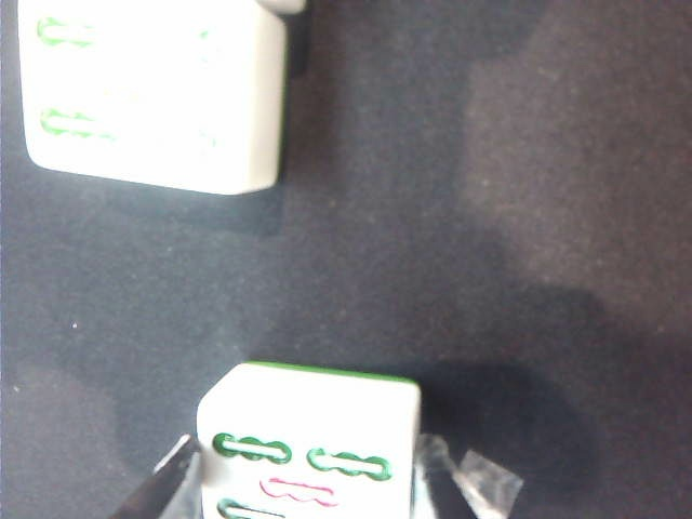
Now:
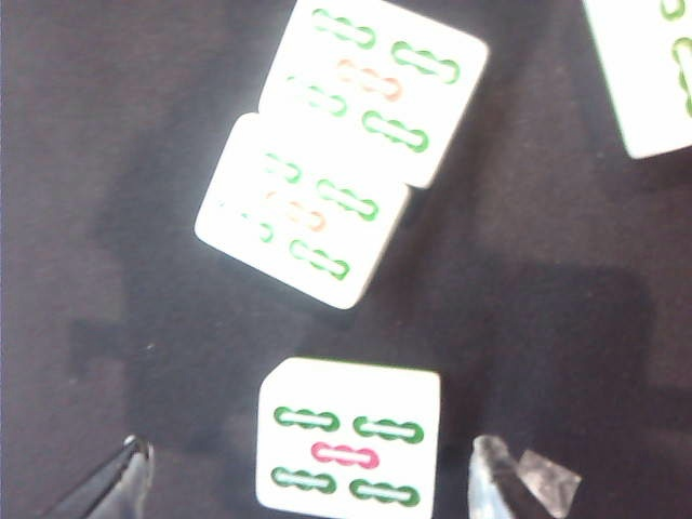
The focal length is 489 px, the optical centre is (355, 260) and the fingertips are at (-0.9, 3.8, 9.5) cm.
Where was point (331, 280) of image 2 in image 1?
[206, 164]
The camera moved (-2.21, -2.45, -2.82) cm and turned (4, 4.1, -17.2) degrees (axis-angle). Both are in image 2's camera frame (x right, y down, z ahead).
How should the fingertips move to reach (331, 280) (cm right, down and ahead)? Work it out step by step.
In image 1: (206, 164)
Lens distortion: small
Without the rotation = (206, 164) rotated by (-4, -4.1, 17.2) degrees = (200, 152)
Shift in x = 200 - 331 = -131 px
Pixels from centre = 200 - 355 = -155 px
Depth = (focal length * move right - pixels from centre * move ahead) / shift = (489 * (-2.21) - (-155) * (-2.82)) / (-131) = (-1080.69 - 437.1) / (-131) = -1517.79 / (-131) = 11.6 cm
Right of the camera = (x - centre x) * depth / focal length = (331 - 355) * 11.6 / 489 = -0.6 cm
Down from the camera = (y - centre y) * depth / focal length = (280 - 260) * 11.6 / 489 = 0.5 cm
From the fingertips = (right, down, depth) - fingertips = (-0.6, 0.5, 11.6) - (-0.9, 3.8, 9.5) = (0.3, -3.3, 2.1) cm
Between the fingers? no
